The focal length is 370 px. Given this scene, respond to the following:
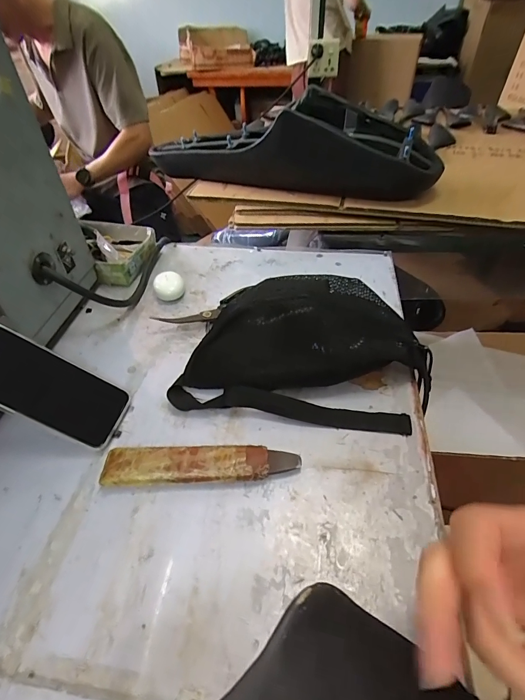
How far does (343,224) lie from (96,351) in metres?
0.46

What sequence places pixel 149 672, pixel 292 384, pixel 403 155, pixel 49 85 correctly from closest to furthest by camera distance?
pixel 149 672, pixel 292 384, pixel 403 155, pixel 49 85

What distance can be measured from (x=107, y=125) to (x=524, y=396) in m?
1.46

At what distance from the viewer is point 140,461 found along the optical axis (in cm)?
35.8

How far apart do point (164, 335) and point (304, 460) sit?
263 millimetres

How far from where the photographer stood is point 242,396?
1.323 ft

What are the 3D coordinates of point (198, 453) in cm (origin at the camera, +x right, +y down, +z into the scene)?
(-6.3, 10.2, 36.6)

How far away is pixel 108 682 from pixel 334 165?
69.8cm

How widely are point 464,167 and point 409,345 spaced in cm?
53.8

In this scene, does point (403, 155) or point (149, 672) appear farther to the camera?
point (403, 155)

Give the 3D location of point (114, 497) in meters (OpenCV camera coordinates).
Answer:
(-0.140, 0.139, 0.350)

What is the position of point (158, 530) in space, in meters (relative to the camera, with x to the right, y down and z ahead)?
(-0.092, 0.161, 0.330)

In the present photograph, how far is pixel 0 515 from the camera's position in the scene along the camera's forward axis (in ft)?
1.12

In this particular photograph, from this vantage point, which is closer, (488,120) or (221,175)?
(221,175)

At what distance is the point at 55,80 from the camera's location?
117.6cm

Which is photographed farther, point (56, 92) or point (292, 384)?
point (56, 92)

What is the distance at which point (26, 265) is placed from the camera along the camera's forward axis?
43.4cm

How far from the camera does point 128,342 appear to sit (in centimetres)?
50.2

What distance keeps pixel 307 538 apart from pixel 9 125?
0.53 metres

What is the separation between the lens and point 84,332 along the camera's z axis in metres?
0.52

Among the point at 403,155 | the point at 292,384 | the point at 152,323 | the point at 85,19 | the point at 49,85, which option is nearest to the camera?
the point at 292,384

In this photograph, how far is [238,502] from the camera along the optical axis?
34.4 centimetres

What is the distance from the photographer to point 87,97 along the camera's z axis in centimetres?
117.2
